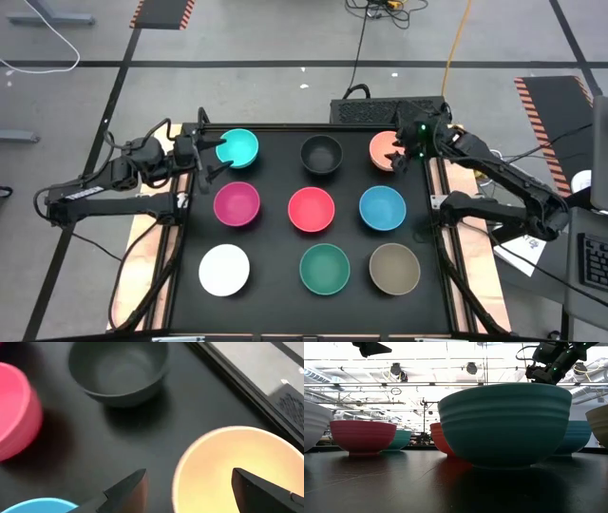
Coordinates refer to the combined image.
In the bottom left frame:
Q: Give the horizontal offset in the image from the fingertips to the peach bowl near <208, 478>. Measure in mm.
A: 35 millimeters to the right, roughly.
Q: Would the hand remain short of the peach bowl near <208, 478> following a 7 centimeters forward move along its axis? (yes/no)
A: Yes.
